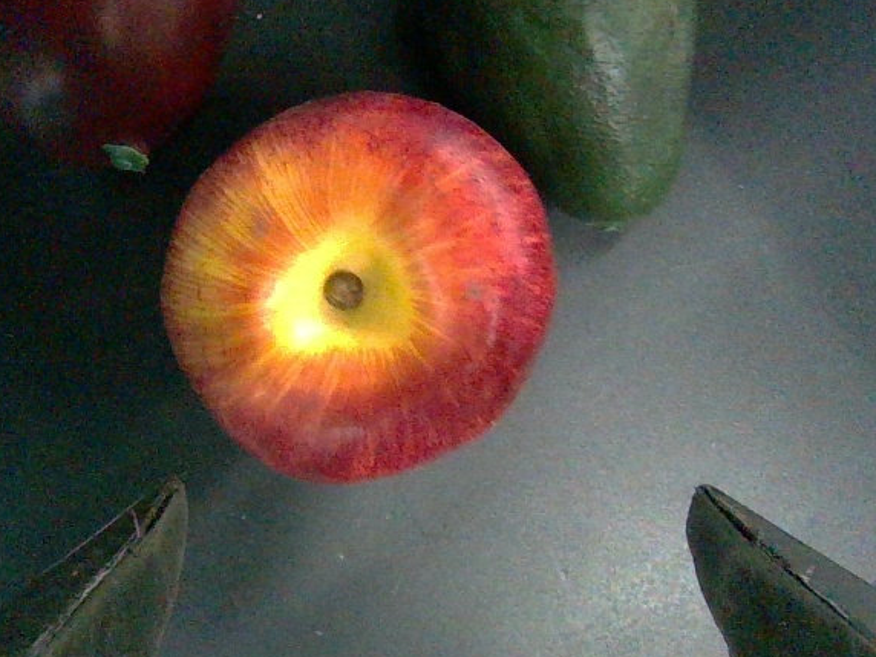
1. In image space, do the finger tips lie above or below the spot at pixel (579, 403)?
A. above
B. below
B. below
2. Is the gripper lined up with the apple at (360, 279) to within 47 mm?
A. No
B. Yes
B. Yes
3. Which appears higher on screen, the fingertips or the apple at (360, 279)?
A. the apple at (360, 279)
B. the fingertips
A. the apple at (360, 279)
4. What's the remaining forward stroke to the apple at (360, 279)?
0.024 m
